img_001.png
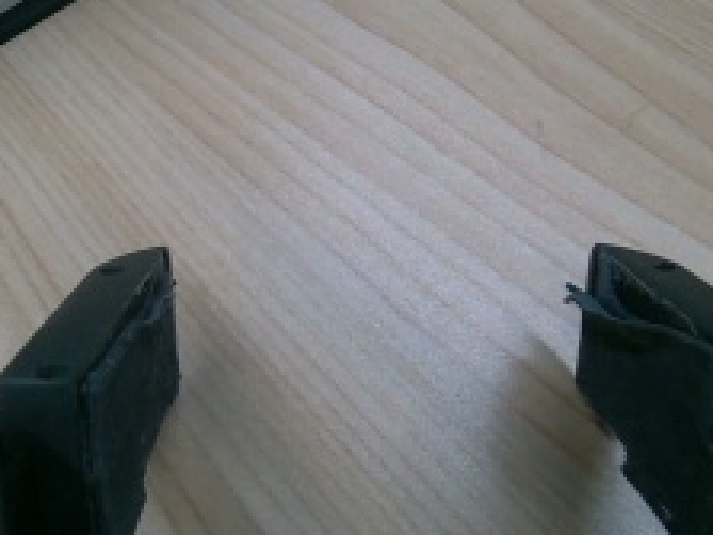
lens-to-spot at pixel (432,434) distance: 10.5 centimetres
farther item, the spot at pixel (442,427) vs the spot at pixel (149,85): the spot at pixel (149,85)
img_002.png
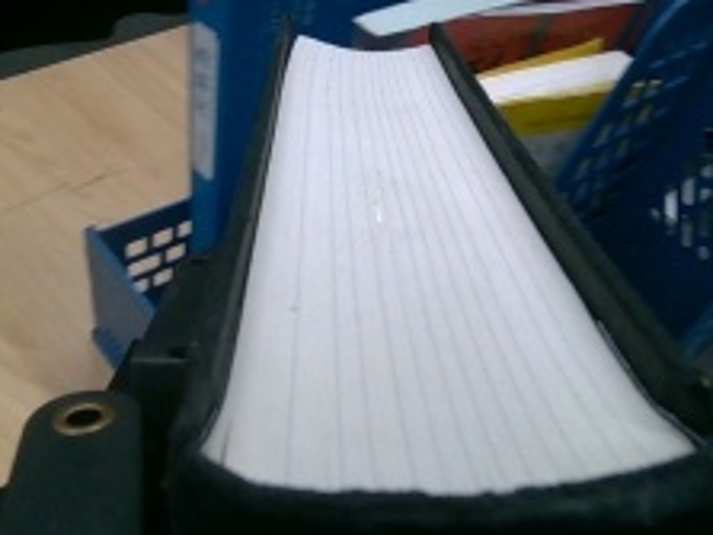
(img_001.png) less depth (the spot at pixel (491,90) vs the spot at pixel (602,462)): the spot at pixel (602,462)
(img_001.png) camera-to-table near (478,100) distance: 13.6 centimetres
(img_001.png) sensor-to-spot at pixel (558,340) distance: 11.3 centimetres
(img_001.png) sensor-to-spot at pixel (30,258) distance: 11.4 centimetres
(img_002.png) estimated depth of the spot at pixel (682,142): 36.6 centimetres
